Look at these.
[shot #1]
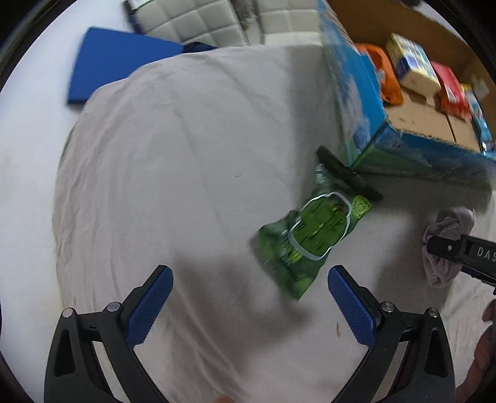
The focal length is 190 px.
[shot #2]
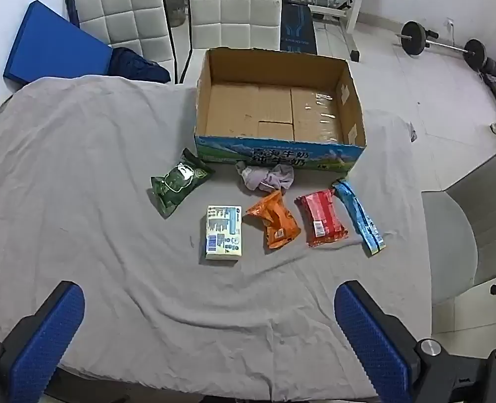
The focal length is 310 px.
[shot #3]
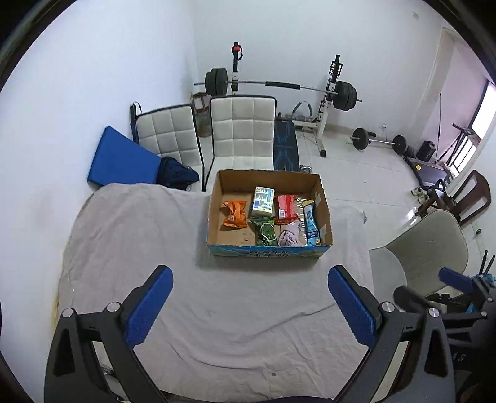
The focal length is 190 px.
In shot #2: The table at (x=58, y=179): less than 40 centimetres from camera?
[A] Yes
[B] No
[B]
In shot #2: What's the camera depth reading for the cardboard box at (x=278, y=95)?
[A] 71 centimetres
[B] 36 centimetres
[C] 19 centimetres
[A]
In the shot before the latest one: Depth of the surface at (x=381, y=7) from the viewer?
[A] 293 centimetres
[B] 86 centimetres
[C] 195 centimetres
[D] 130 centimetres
[C]
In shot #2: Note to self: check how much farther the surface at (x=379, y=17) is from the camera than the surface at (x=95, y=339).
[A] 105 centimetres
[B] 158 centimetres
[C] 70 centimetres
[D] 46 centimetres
[B]
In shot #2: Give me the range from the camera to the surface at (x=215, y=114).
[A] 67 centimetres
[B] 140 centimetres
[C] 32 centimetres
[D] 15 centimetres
[A]
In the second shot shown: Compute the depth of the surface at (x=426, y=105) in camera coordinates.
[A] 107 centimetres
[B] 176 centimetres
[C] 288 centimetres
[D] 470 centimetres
[B]
